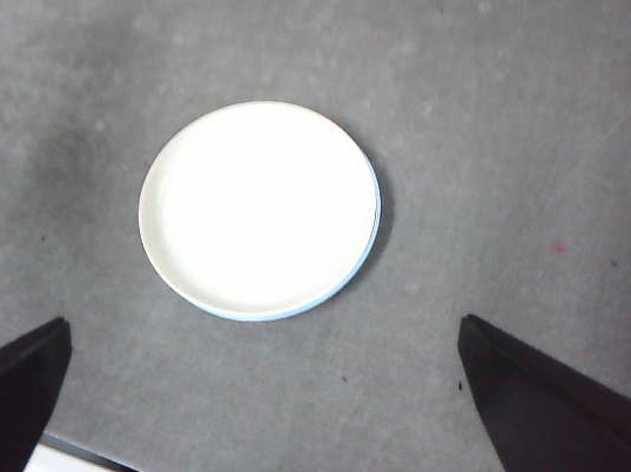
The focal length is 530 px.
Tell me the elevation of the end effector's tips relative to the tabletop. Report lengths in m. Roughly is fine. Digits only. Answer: 0.30
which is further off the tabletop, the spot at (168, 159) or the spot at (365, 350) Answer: spot at (168, 159)
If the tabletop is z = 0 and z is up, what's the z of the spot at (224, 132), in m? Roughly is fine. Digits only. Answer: 0.02
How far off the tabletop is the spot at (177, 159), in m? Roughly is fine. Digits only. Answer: 0.02
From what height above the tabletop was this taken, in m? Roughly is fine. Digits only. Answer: 0.42
